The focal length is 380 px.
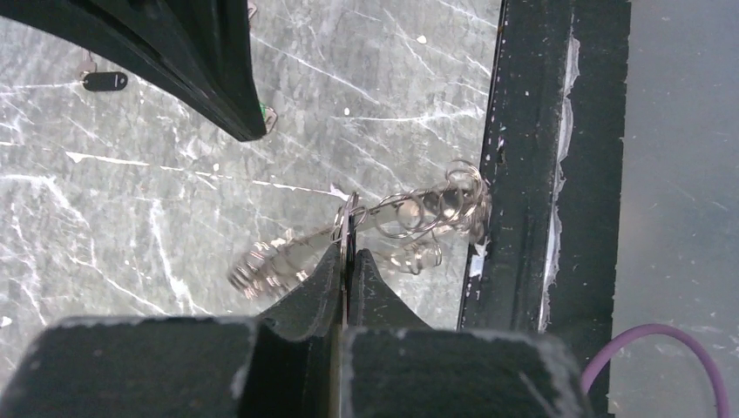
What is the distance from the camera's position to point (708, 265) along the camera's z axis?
0.999ft

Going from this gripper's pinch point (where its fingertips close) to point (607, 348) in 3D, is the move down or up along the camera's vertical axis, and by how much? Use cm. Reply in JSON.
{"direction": "down", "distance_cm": 9.2}

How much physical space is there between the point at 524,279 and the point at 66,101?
51.5cm

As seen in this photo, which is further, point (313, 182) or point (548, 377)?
point (313, 182)

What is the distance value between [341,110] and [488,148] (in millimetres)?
147

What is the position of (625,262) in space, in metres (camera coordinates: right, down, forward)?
(0.215, 0.043, 0.312)

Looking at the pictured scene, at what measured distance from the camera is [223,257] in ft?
1.180

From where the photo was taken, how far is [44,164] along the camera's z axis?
15.93 inches

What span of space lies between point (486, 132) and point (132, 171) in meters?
0.361

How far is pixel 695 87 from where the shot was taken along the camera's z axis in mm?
334

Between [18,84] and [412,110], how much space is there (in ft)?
1.490

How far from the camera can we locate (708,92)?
33.2 cm

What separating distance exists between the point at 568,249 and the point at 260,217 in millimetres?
280

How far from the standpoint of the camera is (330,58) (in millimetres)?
389

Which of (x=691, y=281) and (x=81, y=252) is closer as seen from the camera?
(x=691, y=281)

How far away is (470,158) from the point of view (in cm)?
35.0

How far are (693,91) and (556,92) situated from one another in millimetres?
117

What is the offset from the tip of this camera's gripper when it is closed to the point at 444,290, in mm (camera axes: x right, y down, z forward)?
(72, 52, 180)

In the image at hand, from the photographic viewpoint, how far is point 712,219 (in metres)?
0.311

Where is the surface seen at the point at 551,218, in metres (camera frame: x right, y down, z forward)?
(0.159, 0.006, 0.326)

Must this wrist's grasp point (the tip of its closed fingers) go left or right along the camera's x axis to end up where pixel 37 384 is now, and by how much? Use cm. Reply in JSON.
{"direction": "left", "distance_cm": 2.1}

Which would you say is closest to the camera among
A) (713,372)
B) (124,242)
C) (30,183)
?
(713,372)

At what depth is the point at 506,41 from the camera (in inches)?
14.51

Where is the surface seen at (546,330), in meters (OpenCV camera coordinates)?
(0.146, 0.098, 0.307)

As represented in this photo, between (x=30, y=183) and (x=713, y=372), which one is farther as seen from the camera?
(x=30, y=183)

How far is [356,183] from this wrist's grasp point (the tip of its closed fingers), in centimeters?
21.4

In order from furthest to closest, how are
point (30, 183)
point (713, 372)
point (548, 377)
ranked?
point (30, 183)
point (713, 372)
point (548, 377)
